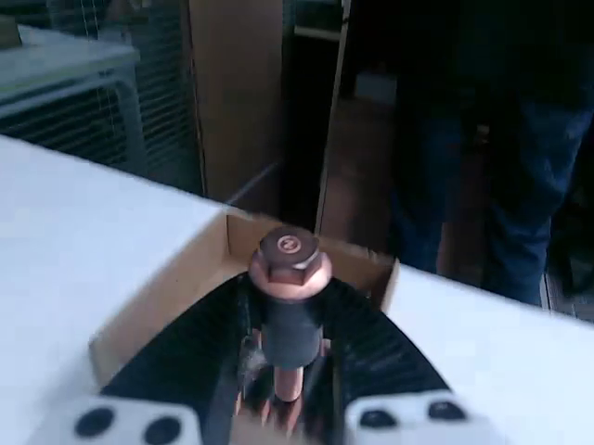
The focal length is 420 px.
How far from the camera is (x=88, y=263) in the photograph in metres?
0.37

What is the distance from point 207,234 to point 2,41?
0.94 meters

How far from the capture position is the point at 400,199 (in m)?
1.00

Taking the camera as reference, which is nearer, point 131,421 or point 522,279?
point 131,421

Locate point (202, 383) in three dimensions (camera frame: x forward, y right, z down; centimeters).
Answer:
(8.6, -2.1, 3.3)

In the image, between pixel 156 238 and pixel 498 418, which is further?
pixel 156 238

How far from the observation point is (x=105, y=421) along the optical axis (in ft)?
0.24

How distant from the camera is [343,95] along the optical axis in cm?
112.7

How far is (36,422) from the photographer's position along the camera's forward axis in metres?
0.25

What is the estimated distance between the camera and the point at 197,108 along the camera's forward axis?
44.86 inches

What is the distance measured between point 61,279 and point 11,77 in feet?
2.19

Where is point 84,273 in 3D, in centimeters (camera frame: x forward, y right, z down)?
(35.9, -18.9, 4.4)

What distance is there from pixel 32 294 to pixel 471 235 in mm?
1086

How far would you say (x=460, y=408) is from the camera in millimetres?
78

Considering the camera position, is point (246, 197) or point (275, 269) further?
point (246, 197)

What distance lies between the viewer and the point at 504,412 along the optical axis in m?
0.29

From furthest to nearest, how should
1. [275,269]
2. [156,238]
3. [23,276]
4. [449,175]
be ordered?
1. [449,175]
2. [156,238]
3. [23,276]
4. [275,269]

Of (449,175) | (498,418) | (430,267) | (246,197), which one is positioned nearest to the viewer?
(498,418)

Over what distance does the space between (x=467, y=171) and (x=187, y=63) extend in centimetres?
77.9

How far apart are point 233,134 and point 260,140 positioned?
155 millimetres

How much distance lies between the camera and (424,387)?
85 mm

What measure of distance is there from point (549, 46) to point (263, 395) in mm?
750

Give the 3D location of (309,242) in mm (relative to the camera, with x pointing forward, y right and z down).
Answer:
(131, 1, 6)
